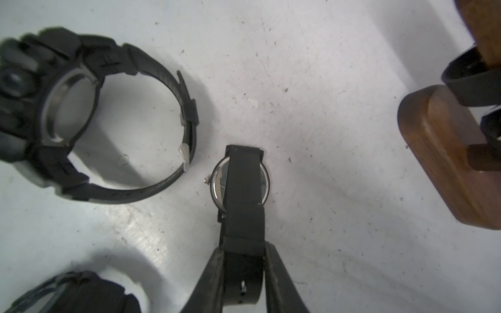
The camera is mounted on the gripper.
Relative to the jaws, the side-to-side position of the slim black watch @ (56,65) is 7.2 centimeters left.
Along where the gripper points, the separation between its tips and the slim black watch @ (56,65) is 1.2 centimeters.
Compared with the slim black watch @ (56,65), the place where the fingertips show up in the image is lower.
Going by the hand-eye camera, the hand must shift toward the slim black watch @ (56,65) up.
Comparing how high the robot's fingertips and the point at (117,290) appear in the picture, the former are higher.
